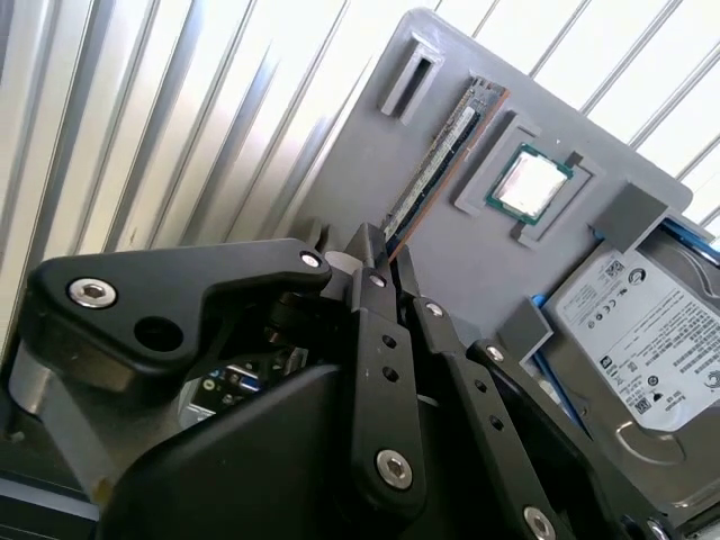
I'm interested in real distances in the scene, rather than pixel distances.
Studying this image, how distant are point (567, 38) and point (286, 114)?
5.96 inches

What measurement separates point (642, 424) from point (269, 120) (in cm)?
24.2

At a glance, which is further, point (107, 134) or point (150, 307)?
point (107, 134)

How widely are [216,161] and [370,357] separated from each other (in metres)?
0.204

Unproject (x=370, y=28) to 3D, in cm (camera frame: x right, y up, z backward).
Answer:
(0.6, 12.1, -22.2)

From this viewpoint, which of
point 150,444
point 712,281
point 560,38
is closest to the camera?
point 150,444

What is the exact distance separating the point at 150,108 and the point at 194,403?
0.174 metres

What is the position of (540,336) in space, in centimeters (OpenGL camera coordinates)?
(11.1, -4.1, -27.0)

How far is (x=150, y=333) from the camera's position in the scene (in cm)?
6.8

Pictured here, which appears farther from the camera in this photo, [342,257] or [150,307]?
[342,257]

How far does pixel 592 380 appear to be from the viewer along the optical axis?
0.240 m

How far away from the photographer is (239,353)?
0.329ft

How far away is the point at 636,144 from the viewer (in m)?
0.255

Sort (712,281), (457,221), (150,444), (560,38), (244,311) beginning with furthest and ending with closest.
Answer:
(457,221) > (560,38) > (712,281) > (244,311) > (150,444)

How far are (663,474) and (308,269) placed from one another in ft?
0.627

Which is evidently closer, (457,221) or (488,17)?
(488,17)

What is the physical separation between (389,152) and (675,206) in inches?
7.04

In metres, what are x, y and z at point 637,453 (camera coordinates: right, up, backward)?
(0.129, -0.086, -0.204)

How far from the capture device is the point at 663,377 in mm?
207

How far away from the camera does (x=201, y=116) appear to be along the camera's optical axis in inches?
9.52

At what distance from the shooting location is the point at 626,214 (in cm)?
25.2

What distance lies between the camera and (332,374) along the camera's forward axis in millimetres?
85

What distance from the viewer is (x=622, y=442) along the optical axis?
213 millimetres
